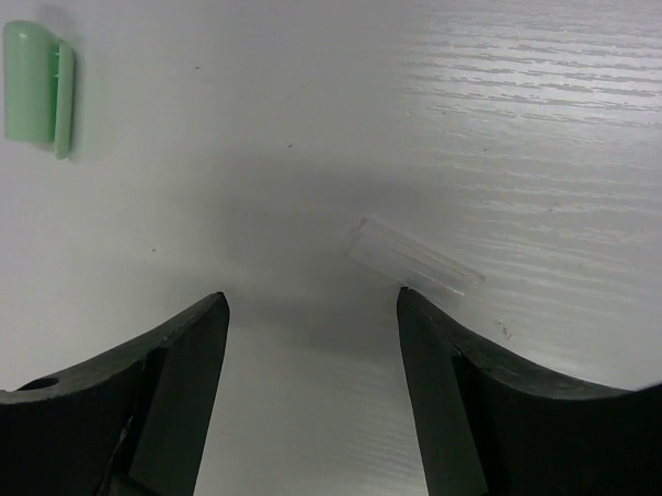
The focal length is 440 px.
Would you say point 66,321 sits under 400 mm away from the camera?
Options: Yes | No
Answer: Yes
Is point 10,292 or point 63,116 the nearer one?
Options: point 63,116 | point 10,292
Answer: point 63,116
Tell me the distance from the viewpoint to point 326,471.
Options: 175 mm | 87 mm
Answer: 175 mm
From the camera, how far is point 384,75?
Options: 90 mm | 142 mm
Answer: 142 mm
